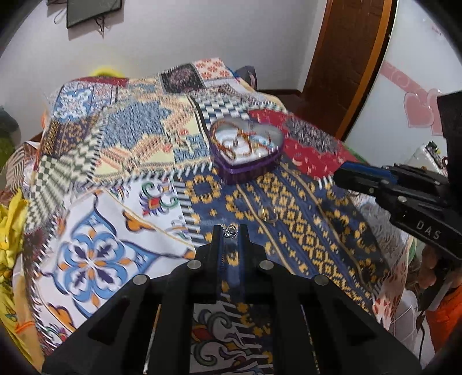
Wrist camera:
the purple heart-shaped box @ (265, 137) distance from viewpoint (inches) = 9.3
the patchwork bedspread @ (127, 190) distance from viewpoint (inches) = 7.0
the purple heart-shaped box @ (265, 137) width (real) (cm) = 8.8
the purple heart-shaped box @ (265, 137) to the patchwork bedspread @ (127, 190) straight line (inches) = 7.5
